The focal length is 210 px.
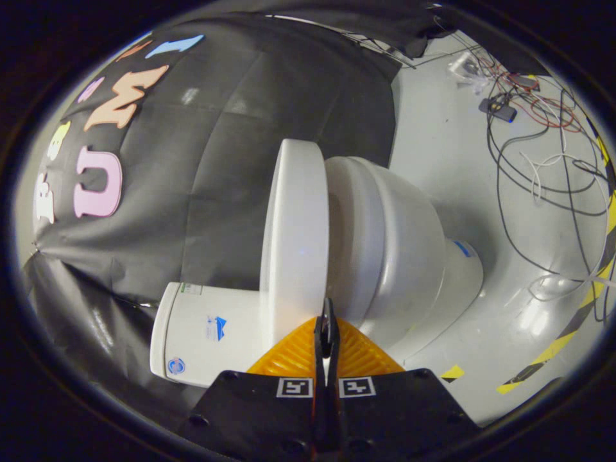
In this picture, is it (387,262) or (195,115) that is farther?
(195,115)

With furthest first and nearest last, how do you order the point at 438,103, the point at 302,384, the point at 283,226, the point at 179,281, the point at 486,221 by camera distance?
the point at 179,281
the point at 438,103
the point at 486,221
the point at 283,226
the point at 302,384

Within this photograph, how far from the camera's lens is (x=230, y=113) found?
1.782 feet

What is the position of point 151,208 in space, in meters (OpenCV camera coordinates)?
(-0.549, -0.094, 0.582)

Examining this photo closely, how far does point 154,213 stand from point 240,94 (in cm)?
53.9

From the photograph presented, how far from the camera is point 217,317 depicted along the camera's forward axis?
42.6 cm

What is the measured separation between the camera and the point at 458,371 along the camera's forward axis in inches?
11.50

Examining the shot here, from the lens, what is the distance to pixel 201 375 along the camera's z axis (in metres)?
0.28

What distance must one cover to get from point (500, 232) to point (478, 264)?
0.10 m

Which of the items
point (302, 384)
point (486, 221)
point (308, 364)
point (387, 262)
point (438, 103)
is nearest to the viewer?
point (302, 384)

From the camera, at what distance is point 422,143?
1.932 ft

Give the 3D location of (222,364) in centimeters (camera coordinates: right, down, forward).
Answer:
(-18.4, 30.6, 31.9)

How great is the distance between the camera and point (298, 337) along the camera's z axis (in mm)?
111

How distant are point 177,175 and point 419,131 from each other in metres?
0.85

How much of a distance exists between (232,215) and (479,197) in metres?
0.72

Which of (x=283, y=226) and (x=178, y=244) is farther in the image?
(x=178, y=244)

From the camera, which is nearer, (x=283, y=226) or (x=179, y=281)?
(x=283, y=226)

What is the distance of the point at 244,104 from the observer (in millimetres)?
543

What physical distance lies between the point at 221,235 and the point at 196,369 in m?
0.50

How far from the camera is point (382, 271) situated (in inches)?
6.09

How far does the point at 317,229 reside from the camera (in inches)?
5.37

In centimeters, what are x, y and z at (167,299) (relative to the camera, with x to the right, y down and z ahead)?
(-36.6, 19.3, 42.2)

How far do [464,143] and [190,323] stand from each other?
89.0cm
